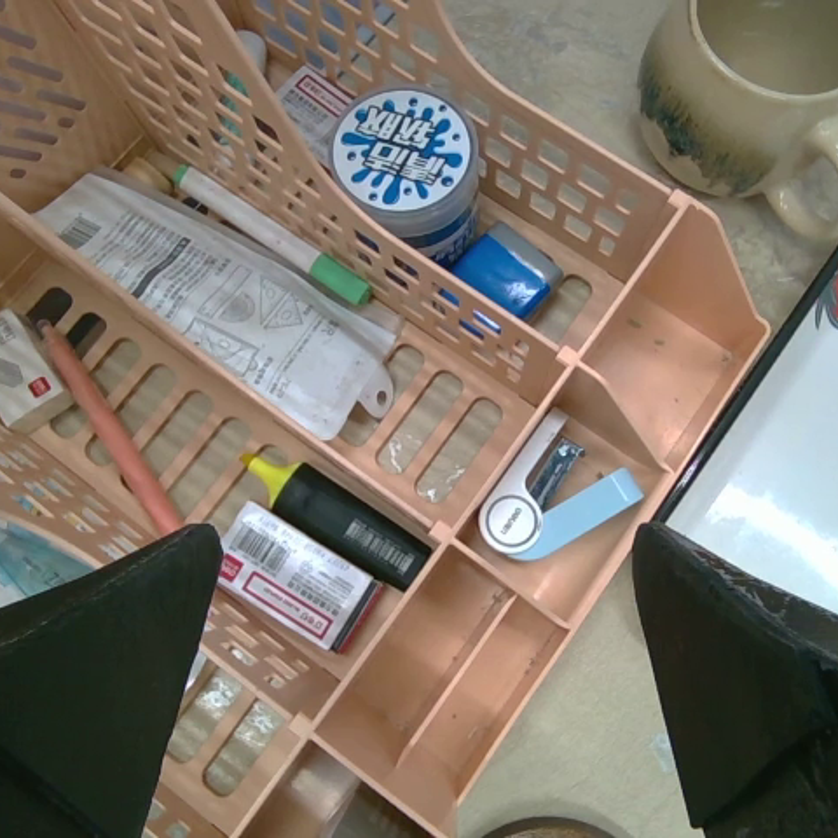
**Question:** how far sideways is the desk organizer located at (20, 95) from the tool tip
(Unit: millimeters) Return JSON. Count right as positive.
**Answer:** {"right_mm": -177}

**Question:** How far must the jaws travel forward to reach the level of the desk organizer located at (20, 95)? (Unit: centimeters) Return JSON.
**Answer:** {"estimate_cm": 21.4}

